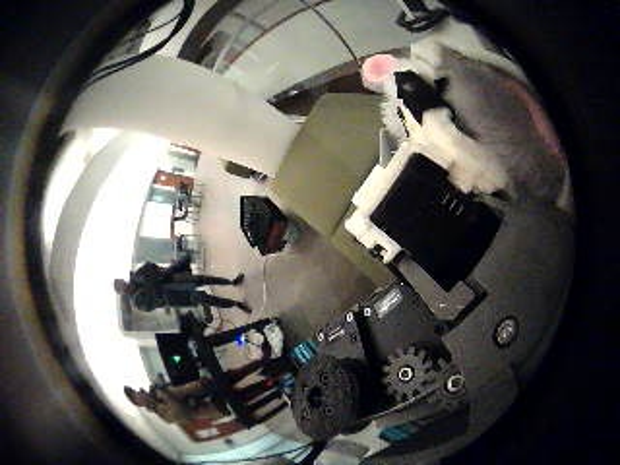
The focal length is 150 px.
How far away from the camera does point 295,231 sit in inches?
52.14

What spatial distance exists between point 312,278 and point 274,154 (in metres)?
1.06

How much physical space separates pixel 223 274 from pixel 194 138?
94.93 inches

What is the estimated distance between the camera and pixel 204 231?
11.874 ft

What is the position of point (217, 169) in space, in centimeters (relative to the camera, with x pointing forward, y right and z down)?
(357.0, -254.3, -170.7)

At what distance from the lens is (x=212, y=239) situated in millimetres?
3045

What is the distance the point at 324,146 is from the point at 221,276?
282.5cm

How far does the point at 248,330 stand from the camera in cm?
107.9

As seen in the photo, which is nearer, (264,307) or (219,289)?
(264,307)

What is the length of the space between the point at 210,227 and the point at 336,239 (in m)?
3.70

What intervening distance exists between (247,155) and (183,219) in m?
4.74

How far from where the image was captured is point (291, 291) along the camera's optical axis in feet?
4.38

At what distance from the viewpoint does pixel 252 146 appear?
2.985ft

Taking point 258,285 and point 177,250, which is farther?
point 177,250

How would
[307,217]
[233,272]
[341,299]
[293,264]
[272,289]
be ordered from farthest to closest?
[233,272]
[272,289]
[293,264]
[341,299]
[307,217]

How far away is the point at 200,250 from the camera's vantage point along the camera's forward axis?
12.393 ft

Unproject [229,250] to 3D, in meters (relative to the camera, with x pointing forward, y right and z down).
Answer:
(2.315, -1.336, 0.369)

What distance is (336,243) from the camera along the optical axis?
2.022 feet

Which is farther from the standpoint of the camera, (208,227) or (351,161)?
(208,227)

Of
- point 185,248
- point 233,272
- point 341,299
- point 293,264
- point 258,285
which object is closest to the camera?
point 341,299

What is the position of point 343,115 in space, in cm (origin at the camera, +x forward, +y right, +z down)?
(62.4, 18.9, -59.4)

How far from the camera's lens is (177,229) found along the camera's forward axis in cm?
423.8

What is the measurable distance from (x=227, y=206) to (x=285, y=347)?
2.55 meters
